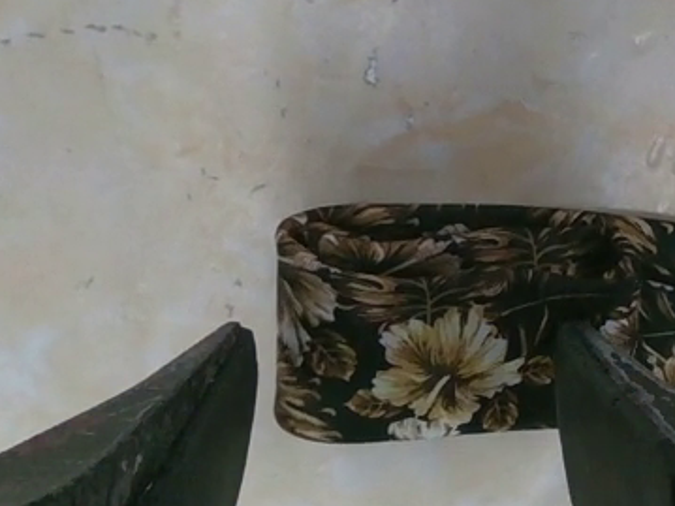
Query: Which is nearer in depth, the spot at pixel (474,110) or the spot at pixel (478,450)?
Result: It looks like the spot at pixel (474,110) is nearer.
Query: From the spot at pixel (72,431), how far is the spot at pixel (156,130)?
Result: Just about 8.1 centimetres.
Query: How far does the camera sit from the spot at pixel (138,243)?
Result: It's roughly 17.4 centimetres from the lens.
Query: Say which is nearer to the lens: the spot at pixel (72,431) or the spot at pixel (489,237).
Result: Should be the spot at pixel (72,431).
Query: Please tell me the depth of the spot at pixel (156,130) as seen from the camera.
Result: It's roughly 16.6 centimetres from the lens.
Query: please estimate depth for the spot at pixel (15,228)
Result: Close to 17.7 centimetres.
